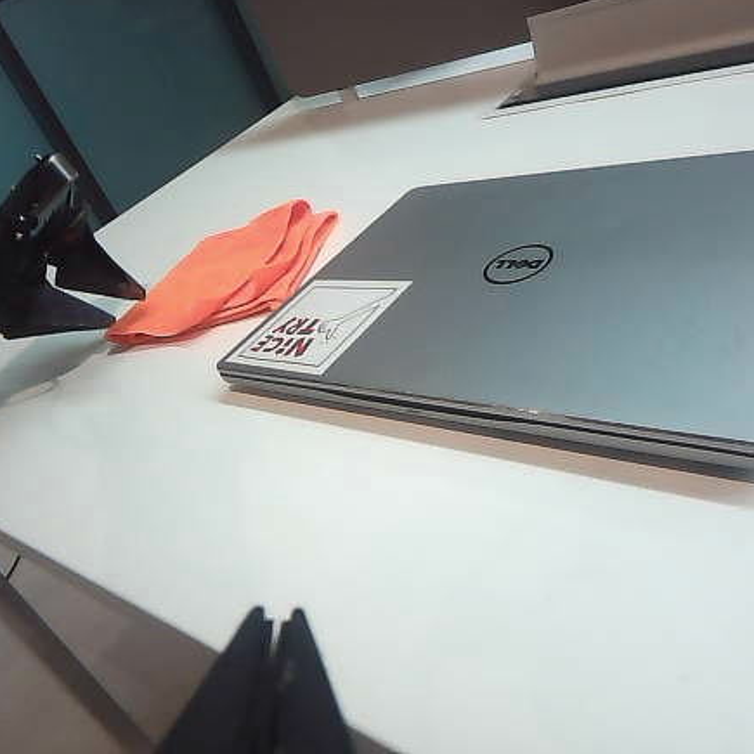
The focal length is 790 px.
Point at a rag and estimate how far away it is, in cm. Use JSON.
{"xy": [231, 273], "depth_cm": 64.4}
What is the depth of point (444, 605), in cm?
28.6
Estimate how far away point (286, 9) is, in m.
1.034
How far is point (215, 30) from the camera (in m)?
3.763
